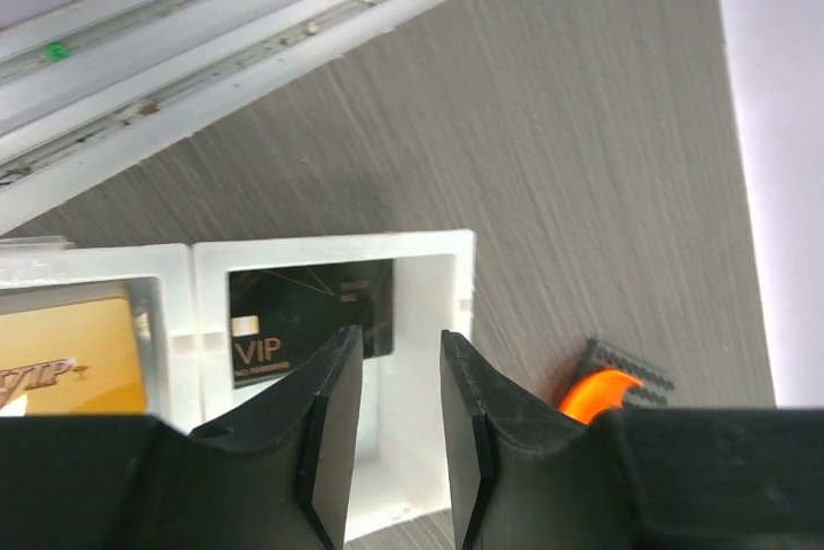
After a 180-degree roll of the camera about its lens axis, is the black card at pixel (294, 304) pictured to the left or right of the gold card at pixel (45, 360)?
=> Left.
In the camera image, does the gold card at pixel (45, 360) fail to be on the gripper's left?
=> No.
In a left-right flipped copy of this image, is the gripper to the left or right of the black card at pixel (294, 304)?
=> Left.
